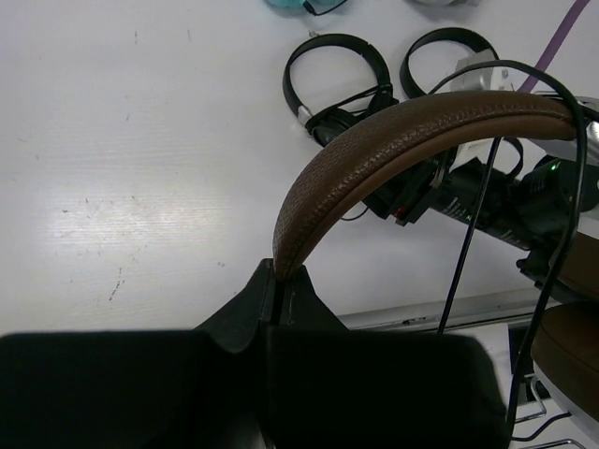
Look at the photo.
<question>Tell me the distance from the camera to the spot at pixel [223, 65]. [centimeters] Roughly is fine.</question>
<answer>47 centimeters, roughly.</answer>
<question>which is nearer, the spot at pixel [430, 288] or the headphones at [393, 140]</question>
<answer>The nearer one is the headphones at [393, 140].</answer>
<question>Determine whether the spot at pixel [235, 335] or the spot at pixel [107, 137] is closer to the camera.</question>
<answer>The spot at pixel [235, 335], by the look of it.</answer>
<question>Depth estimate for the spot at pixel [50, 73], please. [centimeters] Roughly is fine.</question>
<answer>Looks like 42 centimeters.</answer>
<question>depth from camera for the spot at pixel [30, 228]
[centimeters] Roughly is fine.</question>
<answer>Maybe 41 centimeters.</answer>
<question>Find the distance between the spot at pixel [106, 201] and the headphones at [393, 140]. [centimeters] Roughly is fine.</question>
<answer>Roughly 42 centimeters.</answer>
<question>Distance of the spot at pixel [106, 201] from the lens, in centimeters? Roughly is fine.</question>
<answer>Roughly 43 centimeters from the viewpoint.</answer>
